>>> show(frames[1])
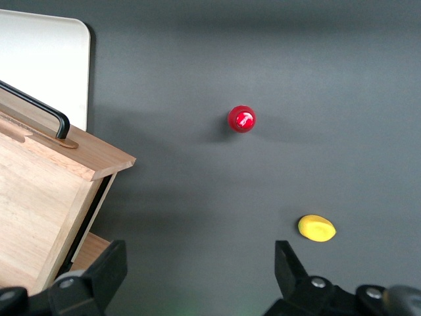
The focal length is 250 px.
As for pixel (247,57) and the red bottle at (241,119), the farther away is pixel (247,57).
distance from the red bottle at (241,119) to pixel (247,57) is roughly twenty-two centimetres
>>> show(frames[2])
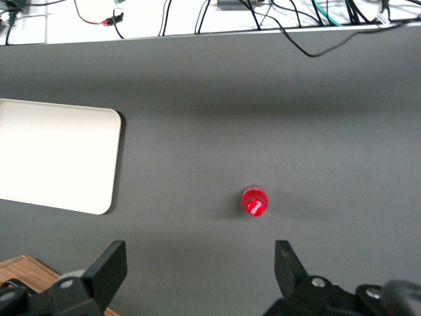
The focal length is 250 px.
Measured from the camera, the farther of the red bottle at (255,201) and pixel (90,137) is pixel (90,137).
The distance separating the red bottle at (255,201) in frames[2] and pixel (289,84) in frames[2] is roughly thirty-two centimetres.
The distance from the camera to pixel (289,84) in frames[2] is sixty centimetres.
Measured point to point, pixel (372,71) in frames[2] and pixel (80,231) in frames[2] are eighty-two centimetres apart.
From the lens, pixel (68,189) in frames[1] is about thirty-eight centimetres away.
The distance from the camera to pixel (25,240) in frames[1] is forty centimetres.
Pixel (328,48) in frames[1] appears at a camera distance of fifty-six centimetres.
